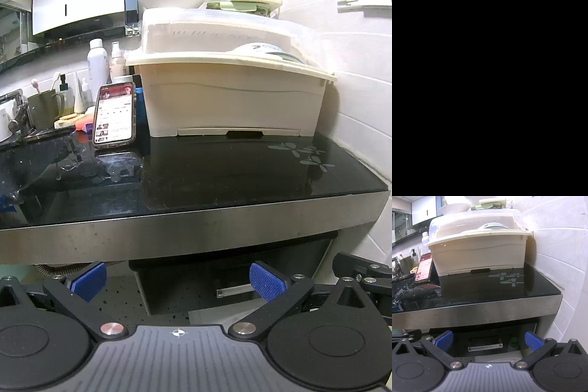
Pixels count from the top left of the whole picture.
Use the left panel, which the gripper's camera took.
(1) Next: pixel column 86, row 165 or the phone located at column 114, row 116, which is closer to the camera? Reply in plain English.
Solution: pixel column 86, row 165
(2) How far does pixel column 24, row 49 lie from the point of view of this shot? (in meters) Reply in plain English.
Solution: It's 0.446 m away.
(3) Which has the larger distance to the camera, the counter located at column 239, row 181 or pixel column 219, row 75? Reply in plain English.
Solution: My answer is pixel column 219, row 75.
(4) Next, the distance between the phone located at column 114, row 116 and pixel column 235, row 270. (in meters) Reply in plain English.
Solution: Around 0.391 m.
(5) In this photo, does pixel column 96, row 269 lie less than 0.067 m from the point the shot was taken from?
Solution: No
